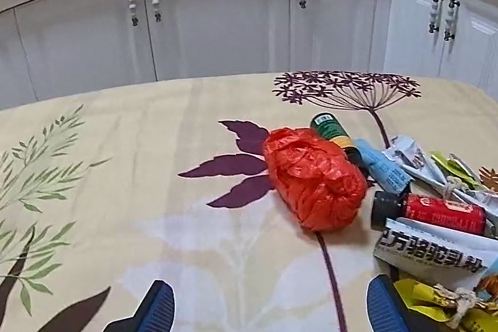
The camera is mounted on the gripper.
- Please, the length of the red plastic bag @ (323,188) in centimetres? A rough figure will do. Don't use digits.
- seven centimetres
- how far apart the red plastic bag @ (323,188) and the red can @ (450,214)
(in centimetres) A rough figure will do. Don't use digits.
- eight centimetres
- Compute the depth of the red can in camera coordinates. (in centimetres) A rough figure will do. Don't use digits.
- eighteen centimetres
